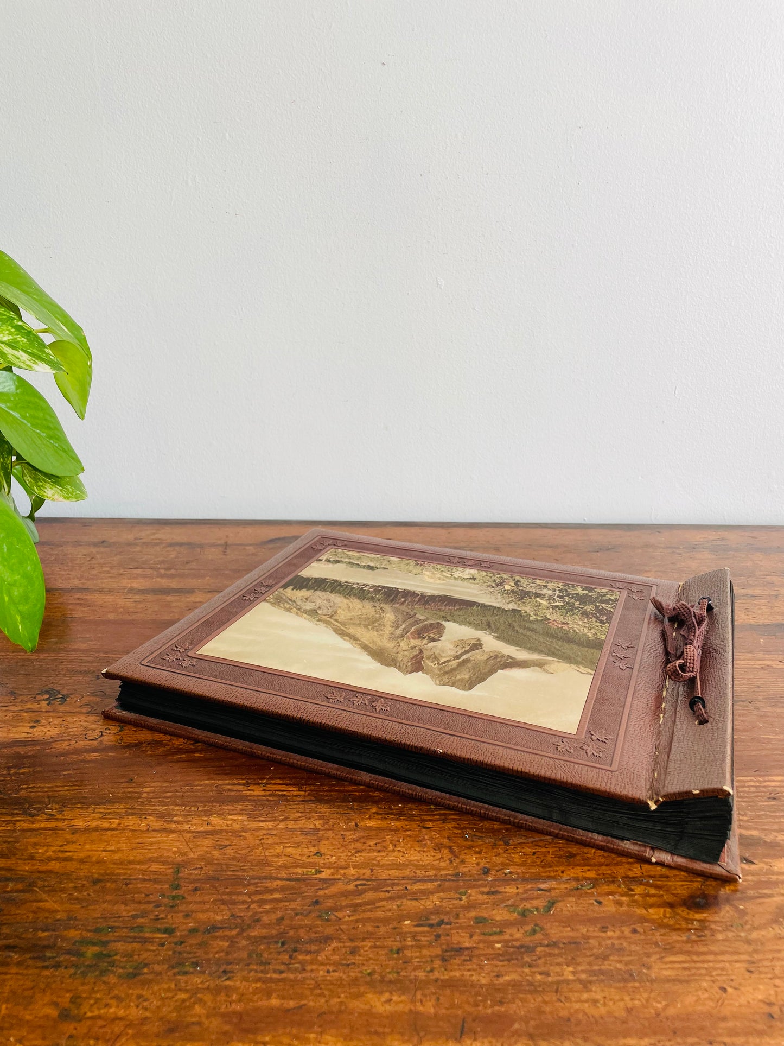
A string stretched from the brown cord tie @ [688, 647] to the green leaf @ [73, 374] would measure 38.0cm.
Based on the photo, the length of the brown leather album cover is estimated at 34.2cm.
